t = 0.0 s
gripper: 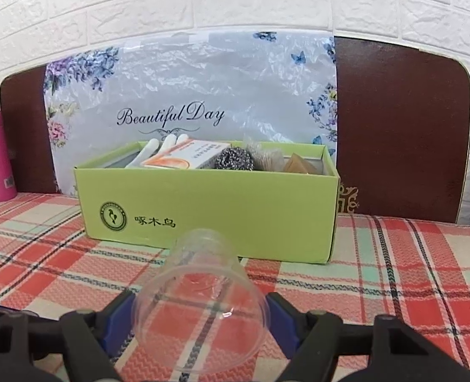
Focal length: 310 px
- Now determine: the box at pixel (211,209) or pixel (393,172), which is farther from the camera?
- pixel (393,172)
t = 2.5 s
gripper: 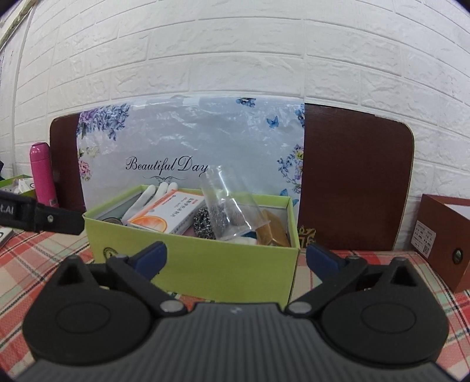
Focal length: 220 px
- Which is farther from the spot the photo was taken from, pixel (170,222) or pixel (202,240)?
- pixel (170,222)
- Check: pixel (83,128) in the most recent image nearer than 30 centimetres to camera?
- no
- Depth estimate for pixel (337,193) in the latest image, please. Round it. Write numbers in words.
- thirty-four centimetres
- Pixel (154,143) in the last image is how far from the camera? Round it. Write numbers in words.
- thirty-seven centimetres
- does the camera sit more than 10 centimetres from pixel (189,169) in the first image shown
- yes
